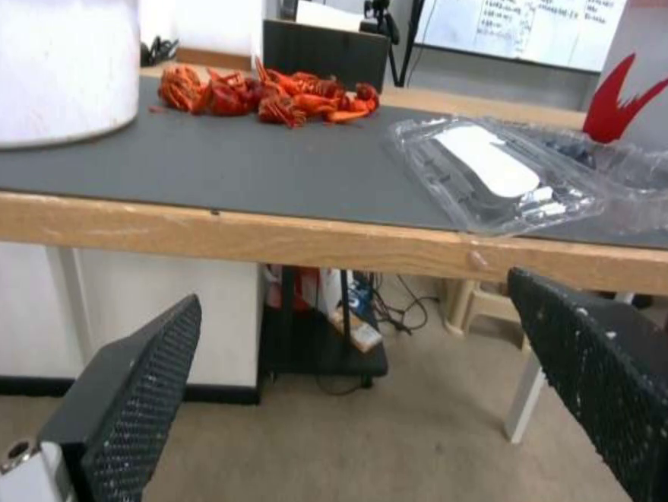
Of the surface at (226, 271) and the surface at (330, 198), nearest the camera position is the surface at (330, 198).
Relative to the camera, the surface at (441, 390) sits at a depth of 1.345 m.
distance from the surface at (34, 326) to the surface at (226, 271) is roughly 0.588 m
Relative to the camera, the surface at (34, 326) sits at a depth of 1.032 m.
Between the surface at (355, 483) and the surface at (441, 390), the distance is 0.470 m.
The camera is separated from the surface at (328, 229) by 0.233 m.
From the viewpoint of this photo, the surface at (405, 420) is 1.213 m away.
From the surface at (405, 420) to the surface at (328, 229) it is 1.095 m.
